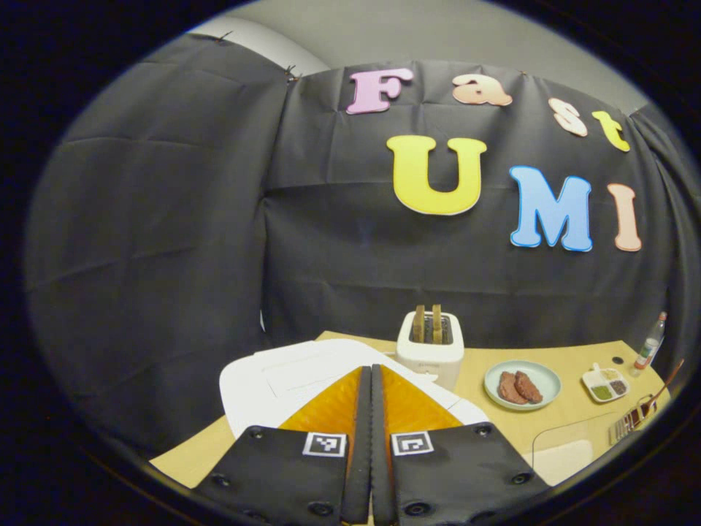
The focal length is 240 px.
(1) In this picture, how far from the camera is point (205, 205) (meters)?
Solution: 0.692 m, roughly.
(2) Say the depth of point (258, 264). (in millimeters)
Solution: The camera is 943 mm from point (258, 264).
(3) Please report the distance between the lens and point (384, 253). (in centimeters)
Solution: Its depth is about 78.3 cm.
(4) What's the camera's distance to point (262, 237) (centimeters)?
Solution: I'd estimate 94.7 cm.
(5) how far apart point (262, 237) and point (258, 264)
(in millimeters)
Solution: approx 135 mm
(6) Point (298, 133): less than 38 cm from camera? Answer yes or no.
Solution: No.
